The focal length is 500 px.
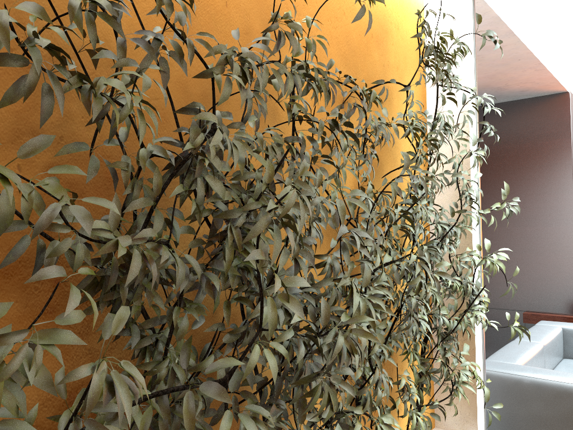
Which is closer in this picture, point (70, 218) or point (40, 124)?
point (40, 124)

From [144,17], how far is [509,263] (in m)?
5.31

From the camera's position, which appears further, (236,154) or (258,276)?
(236,154)

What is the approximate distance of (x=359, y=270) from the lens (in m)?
2.32

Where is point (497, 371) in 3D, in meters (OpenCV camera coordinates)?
(1.35, 1.00, 3.18)

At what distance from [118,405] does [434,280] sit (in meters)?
1.22

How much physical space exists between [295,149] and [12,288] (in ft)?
2.74

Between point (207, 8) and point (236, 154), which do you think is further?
point (207, 8)

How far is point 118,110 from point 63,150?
7.0 inches

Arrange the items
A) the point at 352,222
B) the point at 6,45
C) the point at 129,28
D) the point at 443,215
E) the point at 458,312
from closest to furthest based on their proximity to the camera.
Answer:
the point at 6,45
the point at 129,28
the point at 352,222
the point at 443,215
the point at 458,312

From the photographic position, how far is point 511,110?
18.7 ft

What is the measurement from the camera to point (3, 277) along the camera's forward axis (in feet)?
3.65

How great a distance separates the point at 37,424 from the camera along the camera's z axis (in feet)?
3.81

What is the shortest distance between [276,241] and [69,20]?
2.60ft

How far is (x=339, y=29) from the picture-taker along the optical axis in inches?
88.4

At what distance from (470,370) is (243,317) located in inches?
60.5

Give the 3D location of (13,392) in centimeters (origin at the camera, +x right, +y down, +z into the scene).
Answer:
(-40, 26, 73)

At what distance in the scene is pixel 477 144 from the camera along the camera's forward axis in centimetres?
291

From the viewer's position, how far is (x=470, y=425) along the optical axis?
281 centimetres

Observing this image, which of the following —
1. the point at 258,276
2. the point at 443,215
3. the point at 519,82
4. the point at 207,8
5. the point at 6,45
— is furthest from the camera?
the point at 519,82

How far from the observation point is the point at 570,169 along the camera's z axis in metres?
5.31

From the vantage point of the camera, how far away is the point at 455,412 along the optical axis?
86.5 inches

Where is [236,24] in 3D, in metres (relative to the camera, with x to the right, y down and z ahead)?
(-0.17, -0.66, 1.72)
